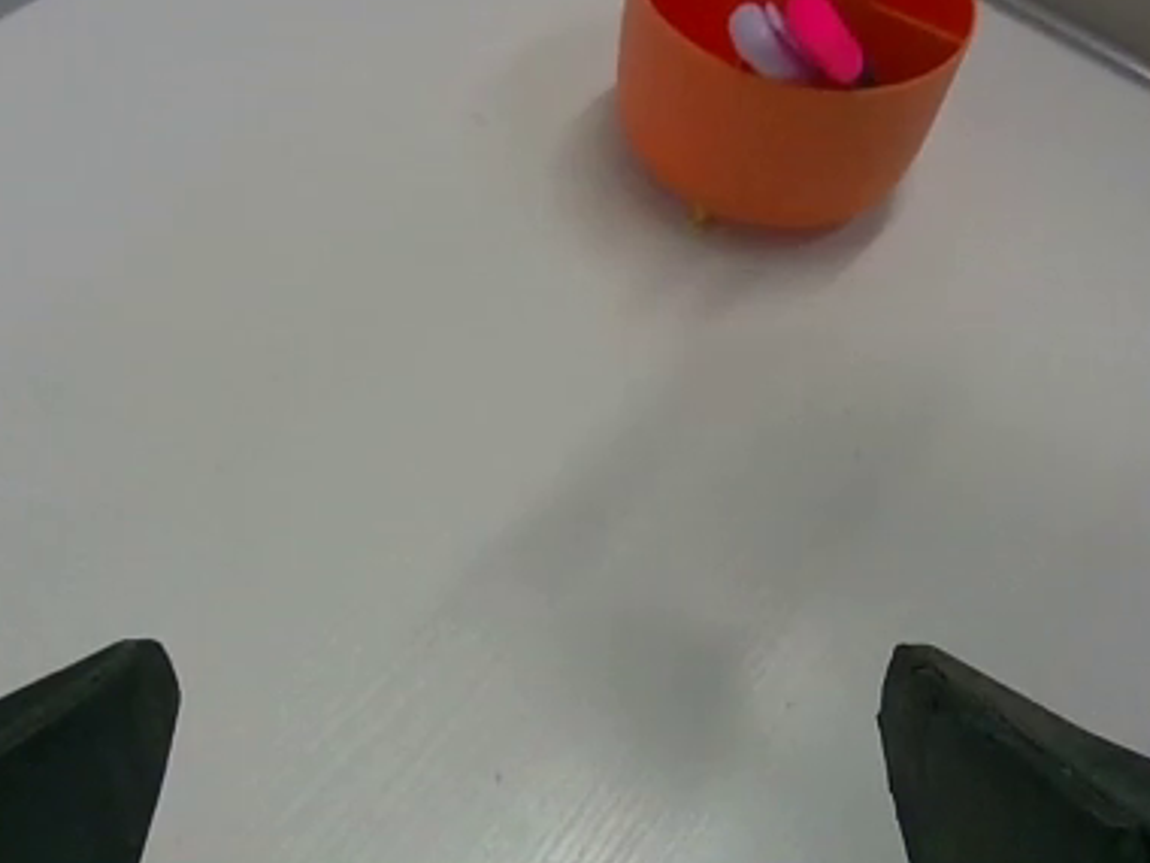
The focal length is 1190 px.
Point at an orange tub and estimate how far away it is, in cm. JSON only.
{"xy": [773, 155], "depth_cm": 49.2}
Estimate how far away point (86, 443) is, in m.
0.45
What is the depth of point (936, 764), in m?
0.13
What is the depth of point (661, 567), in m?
0.45
